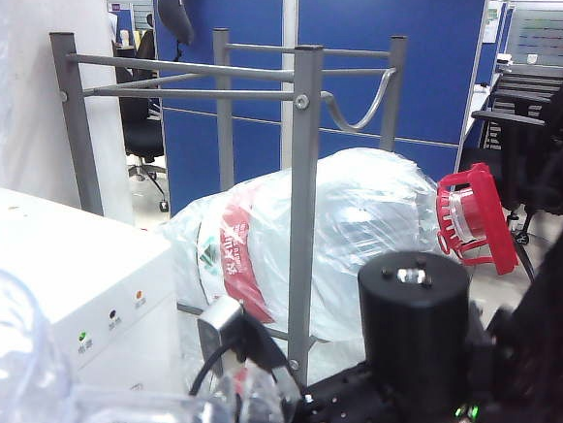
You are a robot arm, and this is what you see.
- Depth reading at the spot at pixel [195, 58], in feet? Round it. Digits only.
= 6
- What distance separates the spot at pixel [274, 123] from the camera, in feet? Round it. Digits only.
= 6
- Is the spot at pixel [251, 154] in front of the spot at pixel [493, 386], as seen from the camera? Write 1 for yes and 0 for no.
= 0
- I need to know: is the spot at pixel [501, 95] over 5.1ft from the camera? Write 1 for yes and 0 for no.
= 1
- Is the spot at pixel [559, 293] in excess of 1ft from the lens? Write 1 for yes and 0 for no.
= 0
